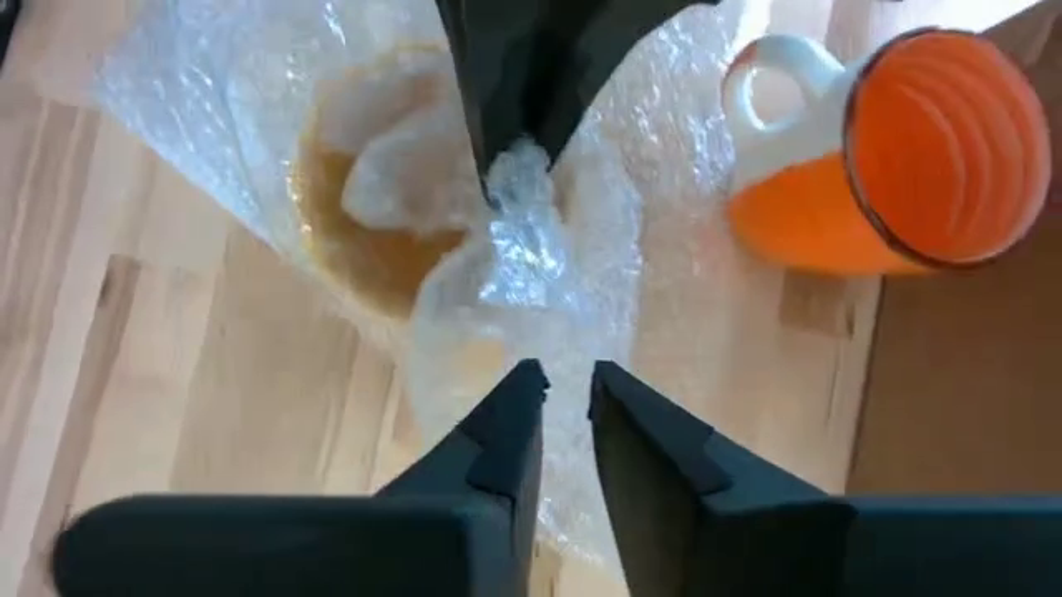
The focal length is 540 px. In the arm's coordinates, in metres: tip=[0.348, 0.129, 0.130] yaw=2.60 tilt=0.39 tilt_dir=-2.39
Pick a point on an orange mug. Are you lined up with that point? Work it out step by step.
Orange mug: at (865, 216)
Going straight down, the gripper lands at: (520, 346)
Gap right in the image ≈ 0.112 m
Gap up in the image ≈ 0.049 m
Image right, in the arm's axes = (cos(yaw), sin(yaw)) = (cos(2.60), sin(2.60)) = (-0.857, 0.516)
Image up, in the arm's axes = (-sin(yaw), cos(yaw)) = (-0.516, -0.857)
Move = gap right × image right + gap up × image up = 0.112 × (-0.857, 0.516) + 0.049 × (-0.516, -0.857) = (-0.121, 0.016) m
Goal = tip + move = (0.348, 0.129) + (-0.121, 0.016) = (0.227, 0.145) m
Distance to move = √((-0.121)² + 0.016²) = 0.122 m
Lined up (within 0.02 m)? 0.122 ≥ 0.02, so no
